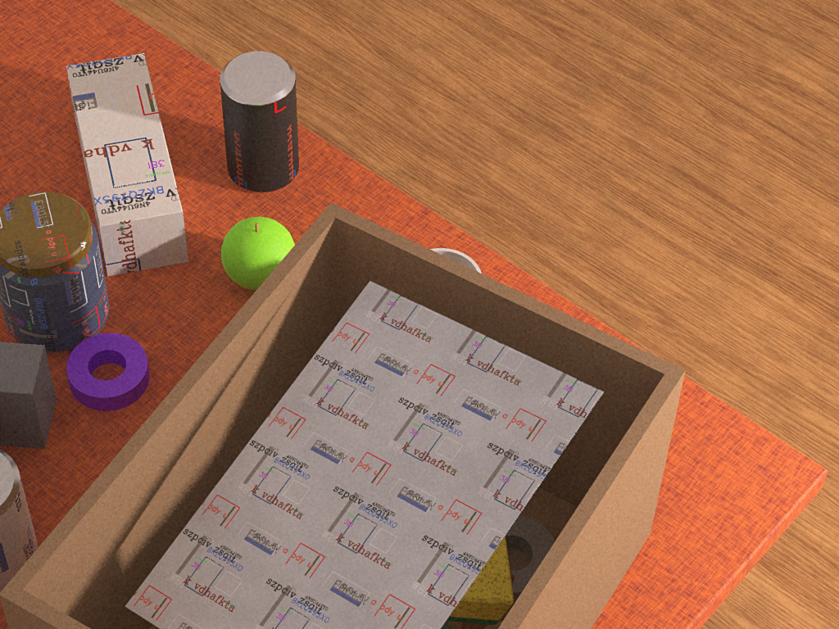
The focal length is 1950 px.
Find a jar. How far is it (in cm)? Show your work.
Location: (51, 272)
Edge pixels: (36, 192), (62, 351)
Apparent span = sqrt((62 - 36)^2 + (351 - 192)^2) = 161 px
Real span: about 13.7 cm
Distance from the camera = focal length * real span / apparent span = 1950 * 13.7 / 161 = 165.9 cm
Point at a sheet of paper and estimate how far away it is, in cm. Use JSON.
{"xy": [371, 481], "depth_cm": 135.5}
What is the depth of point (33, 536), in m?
1.514
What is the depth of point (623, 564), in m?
1.514
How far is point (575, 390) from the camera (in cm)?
134.7
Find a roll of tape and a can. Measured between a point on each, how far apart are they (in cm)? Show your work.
Roll of tape: pixel (116, 387), depth: about 162.0 cm
Can: pixel (260, 121), depth: about 170.3 cm
Offset in the image plane: about 25.5 cm
Depth offset = 170.3 - 162.0 = 8.3 cm
Distance = sqrt(offset in the image plane^2 + depth offset^2) = sqrt(25.5^2 + 8.3^2) = 26.8 cm
